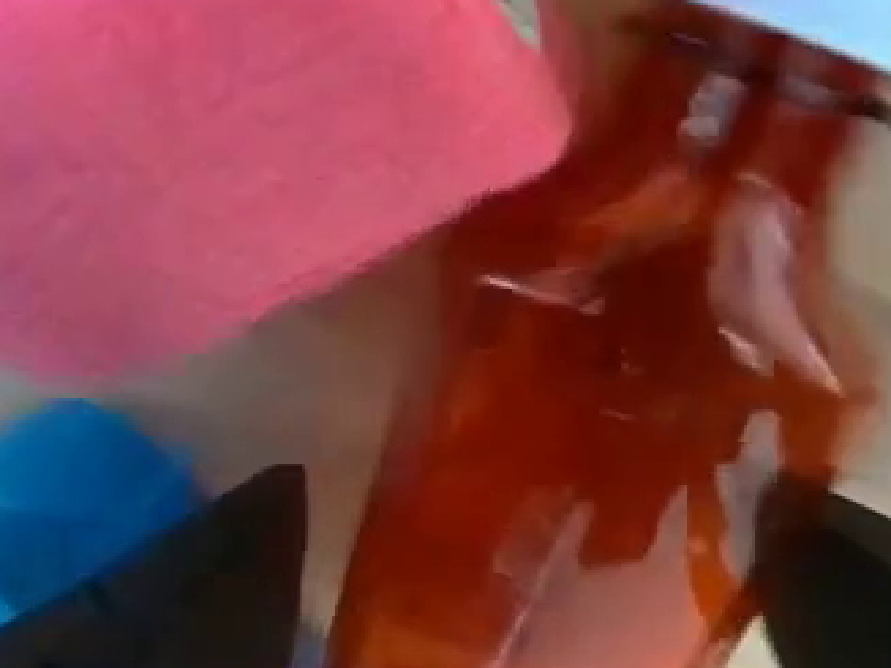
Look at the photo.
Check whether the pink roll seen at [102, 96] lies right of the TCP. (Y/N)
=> N
